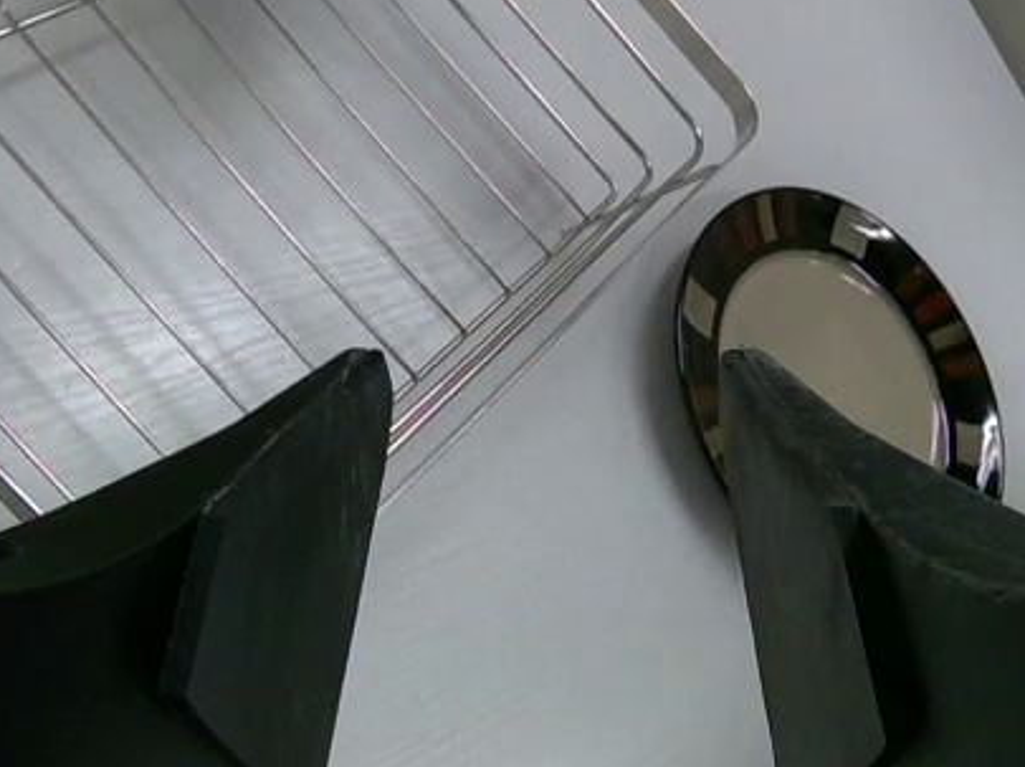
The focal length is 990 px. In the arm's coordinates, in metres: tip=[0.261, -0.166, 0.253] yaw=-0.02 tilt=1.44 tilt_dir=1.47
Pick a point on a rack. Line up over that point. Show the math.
Rack: pixel (112, 168)
Spot straight below the gripper: (217, 618)
Error right in the image: about -0.068 m
Error up in the image: about 0.155 m
Image right, in the arm's axes = (cos(yaw), sin(yaw)) = (cos(-0.02), sin(-0.02)) = (1.000, -0.020)
Image up, in the arm's axes = (-sin(yaw), cos(yaw)) = (0.020, 1.000)
Move = error right * image right + error up * image up = -0.068 * (1.000, -0.020) + 0.155 * (0.020, 1.000) = (-0.065, 0.156) m
Target = tip + move = (0.261, -0.166) + (-0.065, 0.156) = (0.196, -0.010) m
Length of the move = sqrt((-0.065)^2 + 0.156^2) = 0.169 m
Lined up before the move (within 0.02 m)? 0.169 >= 0.02, so no
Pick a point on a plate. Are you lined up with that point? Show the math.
Plate: pixel (798, 274)
Spot straight below the gripper: (217, 618)
Error right in the image: about 0.270 m
Error up in the image: about 0.201 m
Image right, in the arm's axes = (cos(yaw), sin(yaw)) = (cos(-0.02), sin(-0.02)) = (1.000, -0.020)
Image up, in the arm's axes = (-sin(yaw), cos(yaw)) = (0.020, 1.000)
Move = error right * image right + error up * image up = 0.270 * (1.000, -0.020) + 0.201 * (0.020, 1.000) = (0.274, 0.196) m
Target = tip + move = (0.261, -0.166) + (0.274, 0.196) = (0.535, 0.030) m
Length of the move = sqrt(0.274^2 + 0.196^2) = 0.337 m
Lined up (within 0.02 m)? 0.337 >= 0.02, so no
